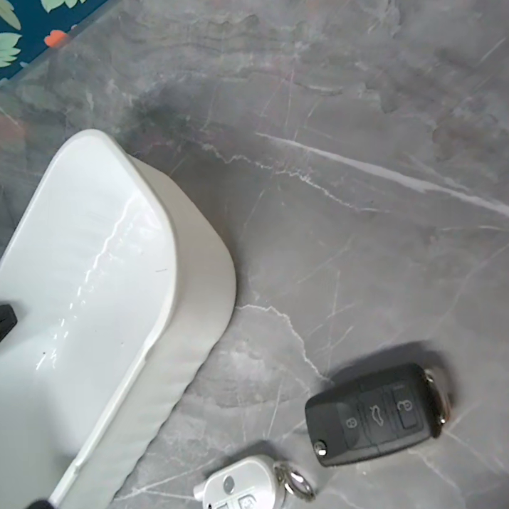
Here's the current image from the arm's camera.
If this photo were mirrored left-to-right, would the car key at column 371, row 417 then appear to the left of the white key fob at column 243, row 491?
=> yes
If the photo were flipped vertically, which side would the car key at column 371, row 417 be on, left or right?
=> right
